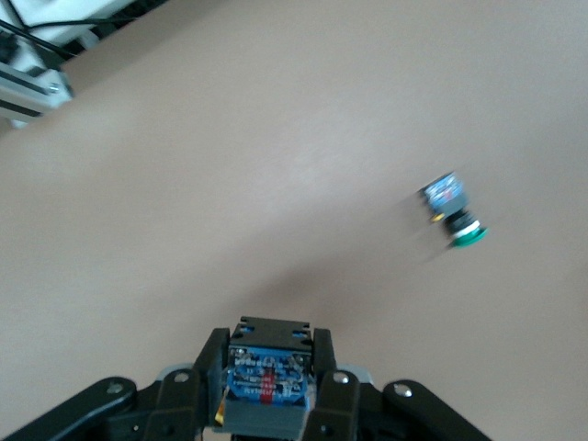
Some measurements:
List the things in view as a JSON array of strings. ["black robot gripper", "blue electronic part with a red stripe", "small blue and black object with a green end", "metal framing", "black cables", "pale surface"]
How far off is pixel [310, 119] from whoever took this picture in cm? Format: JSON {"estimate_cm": 40.8}
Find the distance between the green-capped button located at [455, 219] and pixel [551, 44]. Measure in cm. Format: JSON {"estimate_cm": 22.6}
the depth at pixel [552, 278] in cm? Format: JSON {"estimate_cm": 41.1}
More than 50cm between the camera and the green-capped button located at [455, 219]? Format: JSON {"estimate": false}
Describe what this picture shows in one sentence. A black robot gripper with a blue electronic part at its centre is over a plain, pale surface, with a small blue, black and green object lying to the right and metal framing with cables in the top left corner.
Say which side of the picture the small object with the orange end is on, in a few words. Right side, but its end is green.
